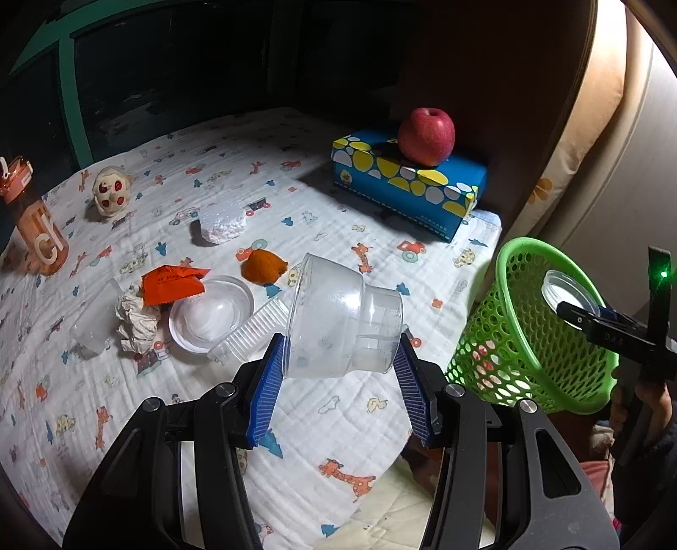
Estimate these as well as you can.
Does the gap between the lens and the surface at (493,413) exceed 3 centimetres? yes
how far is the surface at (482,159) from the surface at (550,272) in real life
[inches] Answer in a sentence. Measured in 3D, the distance from the surface at (550,272) to the surface at (482,159) is 9.5 inches.
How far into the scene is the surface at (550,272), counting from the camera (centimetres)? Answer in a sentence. Along the camera's viewing axis, the surface at (550,272) is 24.1 centimetres out.
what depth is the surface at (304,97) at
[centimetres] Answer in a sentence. The surface at (304,97) is at a depth of 69.2 centimetres.
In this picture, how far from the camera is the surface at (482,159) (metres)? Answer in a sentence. Measured from the camera, the surface at (482,159) is 0.379 metres away.
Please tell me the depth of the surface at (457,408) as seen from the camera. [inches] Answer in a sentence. The estimated depth of the surface at (457,408) from the camera is 2.6 inches.
